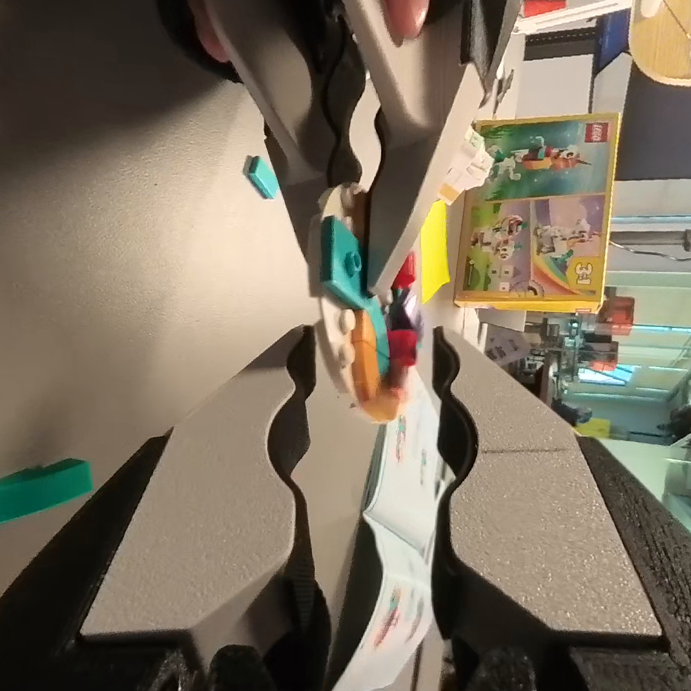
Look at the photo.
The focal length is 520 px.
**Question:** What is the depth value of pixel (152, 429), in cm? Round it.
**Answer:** 16 centimeters.

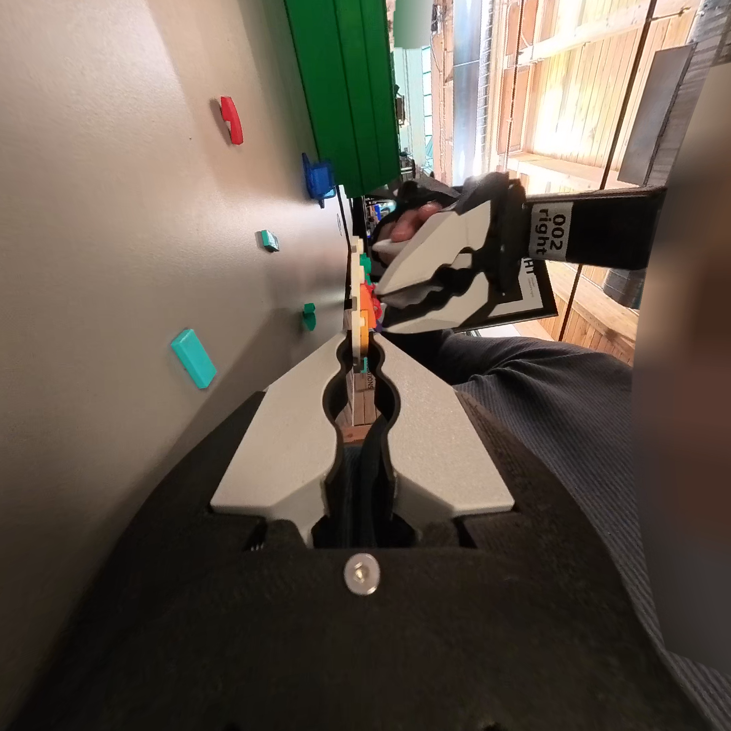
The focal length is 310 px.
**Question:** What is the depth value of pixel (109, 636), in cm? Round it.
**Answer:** 5 centimeters.

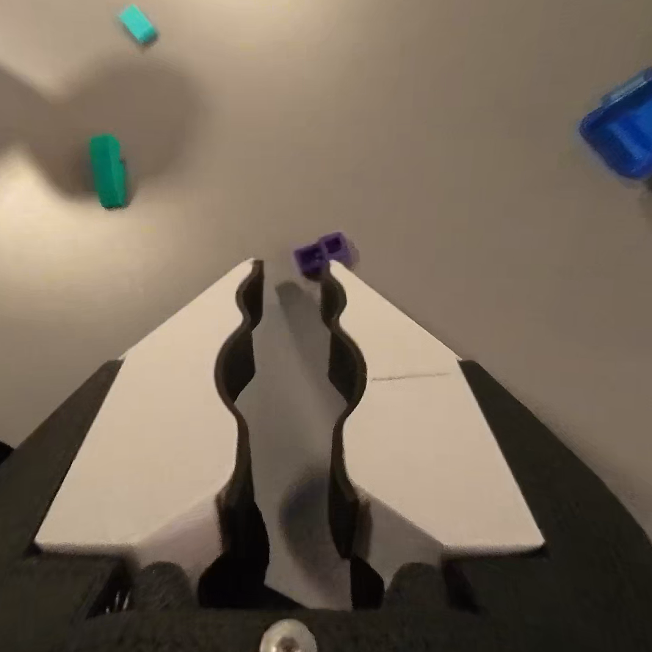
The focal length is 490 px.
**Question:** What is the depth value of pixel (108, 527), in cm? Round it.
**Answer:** 7 centimeters.

